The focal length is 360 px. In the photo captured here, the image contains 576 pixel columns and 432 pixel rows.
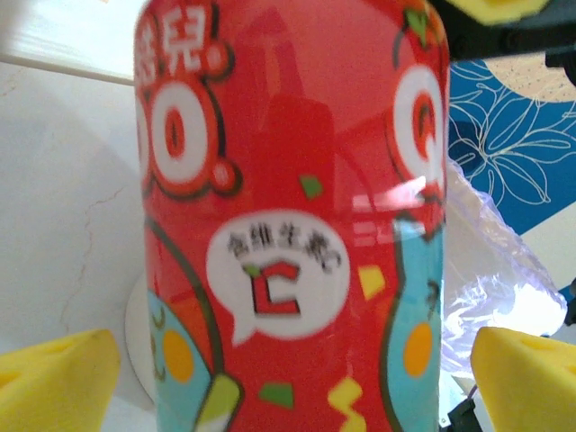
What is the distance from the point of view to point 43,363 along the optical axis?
2.85 inches

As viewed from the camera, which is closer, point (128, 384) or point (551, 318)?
point (551, 318)

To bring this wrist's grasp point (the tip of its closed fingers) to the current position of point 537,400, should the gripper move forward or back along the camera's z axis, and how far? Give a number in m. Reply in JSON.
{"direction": "back", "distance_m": 0.023}

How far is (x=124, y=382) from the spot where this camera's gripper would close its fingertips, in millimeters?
279

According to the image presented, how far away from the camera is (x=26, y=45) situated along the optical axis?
1.541 ft

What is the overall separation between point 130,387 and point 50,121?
1.109 ft

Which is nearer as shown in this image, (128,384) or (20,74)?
(128,384)

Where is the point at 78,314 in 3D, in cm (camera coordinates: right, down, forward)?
(-18.9, 8.9, 31.5)

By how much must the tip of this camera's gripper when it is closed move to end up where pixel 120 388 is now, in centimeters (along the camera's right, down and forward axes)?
(-14.6, 11.3, 20.7)

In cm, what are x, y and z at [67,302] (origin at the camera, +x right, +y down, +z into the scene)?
(-19.9, 7.8, 31.5)

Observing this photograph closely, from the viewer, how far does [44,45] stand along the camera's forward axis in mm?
485

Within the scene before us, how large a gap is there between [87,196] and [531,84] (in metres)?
0.738

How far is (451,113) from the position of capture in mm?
701

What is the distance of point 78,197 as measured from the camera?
39.5cm

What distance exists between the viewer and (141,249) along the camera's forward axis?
1.346ft

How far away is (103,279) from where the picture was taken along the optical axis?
0.354m

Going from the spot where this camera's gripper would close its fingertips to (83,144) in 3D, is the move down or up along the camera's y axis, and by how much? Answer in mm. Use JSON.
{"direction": "up", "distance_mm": 126}

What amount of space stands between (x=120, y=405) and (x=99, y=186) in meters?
0.250

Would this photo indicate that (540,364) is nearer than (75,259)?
Yes

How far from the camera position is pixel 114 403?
0.951 feet

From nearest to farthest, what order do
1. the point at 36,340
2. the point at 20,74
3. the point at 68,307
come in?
the point at 36,340
the point at 68,307
the point at 20,74

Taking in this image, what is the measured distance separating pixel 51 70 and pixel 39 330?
1.355ft

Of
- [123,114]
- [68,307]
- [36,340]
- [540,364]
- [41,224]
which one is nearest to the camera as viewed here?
[540,364]

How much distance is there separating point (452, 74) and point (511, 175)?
0.749 feet

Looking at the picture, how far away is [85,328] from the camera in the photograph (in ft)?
1.023

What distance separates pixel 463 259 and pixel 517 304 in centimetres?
3.7

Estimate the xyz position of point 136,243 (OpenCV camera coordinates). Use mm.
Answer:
(-177, 33, 411)
